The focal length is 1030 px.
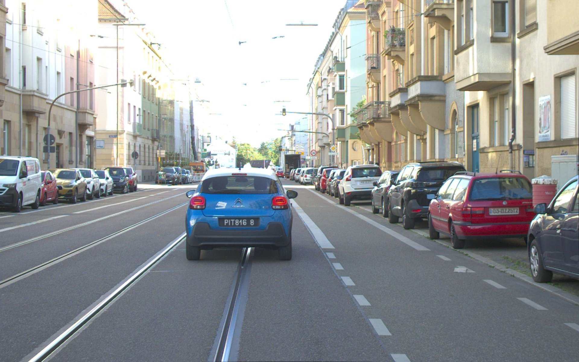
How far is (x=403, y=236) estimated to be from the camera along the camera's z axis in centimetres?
2306

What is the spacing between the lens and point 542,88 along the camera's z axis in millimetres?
29695

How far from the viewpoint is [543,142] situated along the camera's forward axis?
97.5 ft

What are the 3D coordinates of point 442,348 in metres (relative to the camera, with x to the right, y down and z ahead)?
(1.32, 1.45, 8.79)

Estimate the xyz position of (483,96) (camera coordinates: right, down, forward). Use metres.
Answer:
(7.02, -2.85, 36.95)

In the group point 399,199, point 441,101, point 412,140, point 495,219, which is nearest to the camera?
point 495,219

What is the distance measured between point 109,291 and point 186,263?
140 inches

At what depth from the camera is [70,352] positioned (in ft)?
28.1

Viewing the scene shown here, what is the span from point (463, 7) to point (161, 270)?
27.0 m

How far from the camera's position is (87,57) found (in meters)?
68.2

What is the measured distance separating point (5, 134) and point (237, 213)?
34748 mm

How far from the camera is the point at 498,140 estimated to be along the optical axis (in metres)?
34.3

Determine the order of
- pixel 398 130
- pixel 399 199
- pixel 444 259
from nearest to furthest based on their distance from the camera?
pixel 444 259, pixel 399 199, pixel 398 130

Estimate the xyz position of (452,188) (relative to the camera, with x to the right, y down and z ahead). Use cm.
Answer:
(341, 22, 2136)

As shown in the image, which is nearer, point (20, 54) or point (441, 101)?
point (441, 101)

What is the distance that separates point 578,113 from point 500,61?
565cm

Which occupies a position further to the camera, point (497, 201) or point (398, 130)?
point (398, 130)

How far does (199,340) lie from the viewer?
912cm

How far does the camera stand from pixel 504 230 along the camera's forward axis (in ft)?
61.2

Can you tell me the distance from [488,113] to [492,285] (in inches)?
895

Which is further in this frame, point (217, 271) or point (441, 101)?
point (441, 101)

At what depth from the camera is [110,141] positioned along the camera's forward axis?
75767 millimetres

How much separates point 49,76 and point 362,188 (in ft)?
71.0
